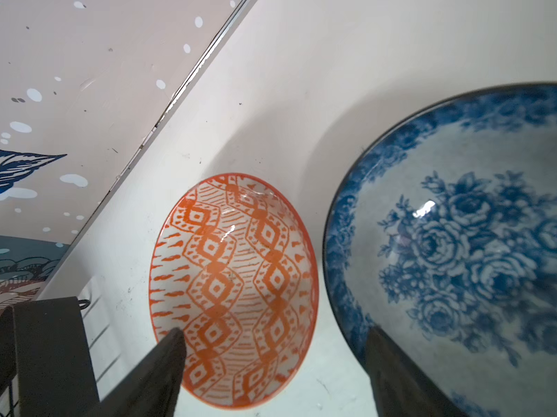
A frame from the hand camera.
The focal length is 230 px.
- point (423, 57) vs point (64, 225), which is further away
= point (64, 225)
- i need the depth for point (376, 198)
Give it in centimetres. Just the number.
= 12.0
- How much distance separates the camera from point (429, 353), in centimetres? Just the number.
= 11.8
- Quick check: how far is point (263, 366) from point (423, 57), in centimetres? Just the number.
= 20.6
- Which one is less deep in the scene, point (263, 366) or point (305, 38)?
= point (263, 366)
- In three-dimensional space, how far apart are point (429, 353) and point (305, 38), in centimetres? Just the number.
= 22.5
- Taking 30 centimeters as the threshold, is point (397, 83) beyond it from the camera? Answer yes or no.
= no
